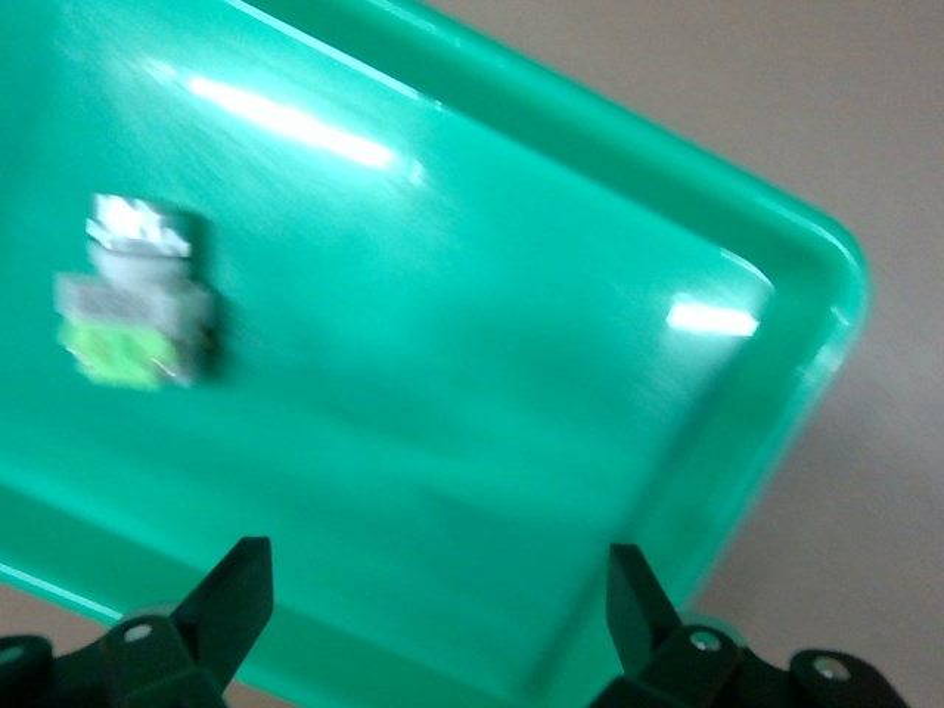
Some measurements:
After the wrist spins the camera 180 degrees about its viewing axis, where does the grey green-topped button at 134,297 appear, left or right? Format: JSON
=> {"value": "right"}
Suppose the image is cut down the middle and the two halves trade places. Would the part of the tray at 781,250 then sit in the right-hand half? Format: JSON
=> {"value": "no"}
To find the tray at 781,250 in a copy of this photo flipped top-to-bottom, should you look on the right or left? Format: JSON
=> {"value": "right"}
If this photo were flipped vertically, which side would the grey green-topped button at 134,297 be on, right or left? Format: JSON
=> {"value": "left"}
